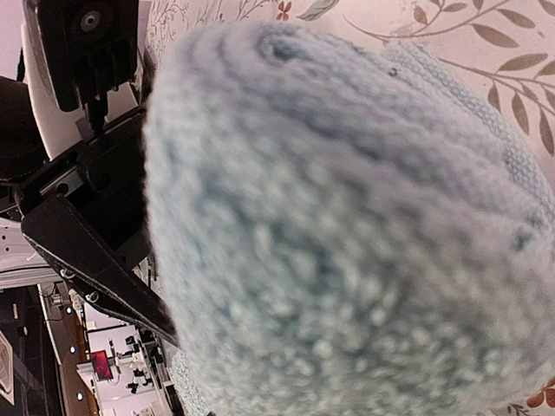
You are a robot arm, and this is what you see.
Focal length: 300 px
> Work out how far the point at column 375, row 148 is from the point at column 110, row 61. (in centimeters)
9.7 cm
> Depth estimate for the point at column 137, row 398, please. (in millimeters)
2671 mm
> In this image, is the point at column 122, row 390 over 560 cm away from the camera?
no
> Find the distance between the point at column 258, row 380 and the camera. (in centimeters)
6.0 cm
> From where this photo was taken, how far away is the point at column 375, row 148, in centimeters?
5.9 cm
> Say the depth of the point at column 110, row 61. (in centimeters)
8.8 cm
